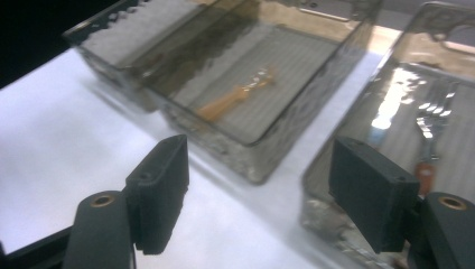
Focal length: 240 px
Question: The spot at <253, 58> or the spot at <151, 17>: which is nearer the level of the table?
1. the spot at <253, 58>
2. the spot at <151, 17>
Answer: 1

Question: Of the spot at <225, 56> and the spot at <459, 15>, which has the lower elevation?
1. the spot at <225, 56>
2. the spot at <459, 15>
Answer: 1

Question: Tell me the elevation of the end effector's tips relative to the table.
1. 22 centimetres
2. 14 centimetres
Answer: 2

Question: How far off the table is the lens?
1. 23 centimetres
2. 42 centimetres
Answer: 1

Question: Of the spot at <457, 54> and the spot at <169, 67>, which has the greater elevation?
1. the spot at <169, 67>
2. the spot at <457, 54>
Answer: 1

